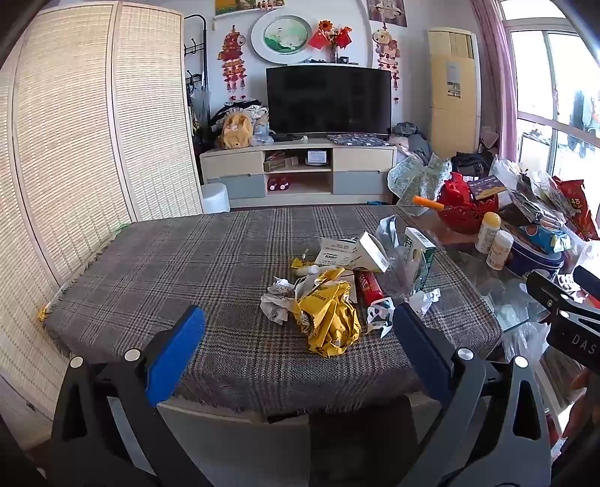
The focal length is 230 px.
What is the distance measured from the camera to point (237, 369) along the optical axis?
10.38 inches

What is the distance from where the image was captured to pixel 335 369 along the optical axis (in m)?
0.262

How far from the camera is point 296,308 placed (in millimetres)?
281

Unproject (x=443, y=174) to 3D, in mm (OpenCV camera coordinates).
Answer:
(1004, -469, 1357)

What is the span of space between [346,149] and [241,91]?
1.146 meters

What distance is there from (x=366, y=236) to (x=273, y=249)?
0.778ft

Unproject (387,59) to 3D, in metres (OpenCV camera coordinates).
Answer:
(0.810, -1.700, 1.535)

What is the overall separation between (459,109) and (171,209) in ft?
7.206

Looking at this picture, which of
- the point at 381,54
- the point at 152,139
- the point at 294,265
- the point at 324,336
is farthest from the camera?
the point at 381,54

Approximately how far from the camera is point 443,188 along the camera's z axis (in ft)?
1.901

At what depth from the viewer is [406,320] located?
94 millimetres

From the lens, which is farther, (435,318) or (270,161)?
(270,161)

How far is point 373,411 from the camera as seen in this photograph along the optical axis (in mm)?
321

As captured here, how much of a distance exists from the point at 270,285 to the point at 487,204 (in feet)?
1.832

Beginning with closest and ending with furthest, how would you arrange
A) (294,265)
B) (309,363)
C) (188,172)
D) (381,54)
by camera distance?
(309,363), (294,265), (188,172), (381,54)

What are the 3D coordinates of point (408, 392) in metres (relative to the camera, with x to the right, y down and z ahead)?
(0.195, 0.275, 0.319)

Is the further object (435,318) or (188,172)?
(188,172)

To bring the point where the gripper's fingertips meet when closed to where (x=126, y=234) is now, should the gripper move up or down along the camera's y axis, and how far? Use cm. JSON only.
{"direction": "up", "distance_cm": 5.9}

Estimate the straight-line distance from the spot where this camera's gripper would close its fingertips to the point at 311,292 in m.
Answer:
0.175

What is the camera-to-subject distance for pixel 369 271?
0.357 m

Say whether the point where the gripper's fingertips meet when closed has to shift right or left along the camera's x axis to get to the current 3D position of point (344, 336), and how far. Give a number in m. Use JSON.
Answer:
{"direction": "right", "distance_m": 0.055}

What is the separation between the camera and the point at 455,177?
585 mm

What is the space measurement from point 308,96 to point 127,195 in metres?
1.570

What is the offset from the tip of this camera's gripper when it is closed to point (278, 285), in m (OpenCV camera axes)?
(-0.032, 0.029, 0.199)

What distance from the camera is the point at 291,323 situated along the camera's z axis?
33.3 centimetres

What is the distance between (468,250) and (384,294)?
0.307m

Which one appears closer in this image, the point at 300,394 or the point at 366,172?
the point at 300,394
